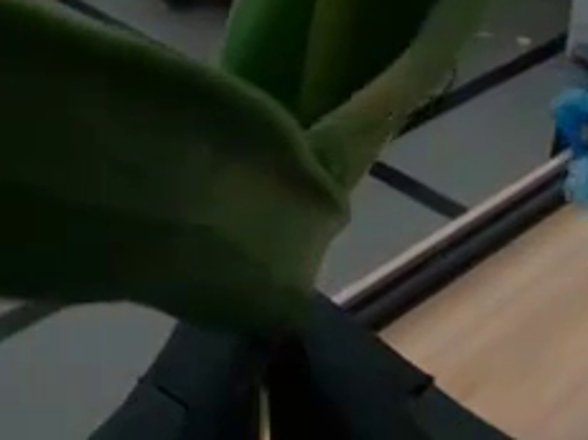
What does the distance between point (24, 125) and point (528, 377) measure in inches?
18.51

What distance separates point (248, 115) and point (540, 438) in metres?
0.428

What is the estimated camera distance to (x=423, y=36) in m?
0.105

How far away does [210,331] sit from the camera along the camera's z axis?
0.085 m

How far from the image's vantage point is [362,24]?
105 mm

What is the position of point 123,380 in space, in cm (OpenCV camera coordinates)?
(-33.5, 31.1, 159.1)

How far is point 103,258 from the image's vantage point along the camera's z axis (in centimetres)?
6.8

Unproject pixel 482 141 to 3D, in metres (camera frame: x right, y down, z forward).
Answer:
(0.493, -0.213, 2.265)

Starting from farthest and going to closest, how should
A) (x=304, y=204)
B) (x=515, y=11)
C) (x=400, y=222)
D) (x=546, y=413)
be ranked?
(x=515, y=11)
(x=400, y=222)
(x=546, y=413)
(x=304, y=204)

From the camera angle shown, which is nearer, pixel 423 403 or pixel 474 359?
pixel 423 403

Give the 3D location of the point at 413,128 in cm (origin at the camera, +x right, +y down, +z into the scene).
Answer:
(32.0, -25.4, 231.4)

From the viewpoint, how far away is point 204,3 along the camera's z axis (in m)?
2.939

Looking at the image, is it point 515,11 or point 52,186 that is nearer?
point 52,186

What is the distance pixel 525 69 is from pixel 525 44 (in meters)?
0.190

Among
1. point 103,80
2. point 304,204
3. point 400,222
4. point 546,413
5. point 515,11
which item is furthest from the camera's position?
point 515,11

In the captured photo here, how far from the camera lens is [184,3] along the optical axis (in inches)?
115.79

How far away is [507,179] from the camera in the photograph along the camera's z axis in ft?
6.955

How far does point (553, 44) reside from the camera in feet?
8.978

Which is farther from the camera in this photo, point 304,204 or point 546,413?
point 546,413

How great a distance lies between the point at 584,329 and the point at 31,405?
124.7 centimetres

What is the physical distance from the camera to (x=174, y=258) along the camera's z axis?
0.073 meters

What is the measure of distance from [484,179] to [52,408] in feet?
3.904
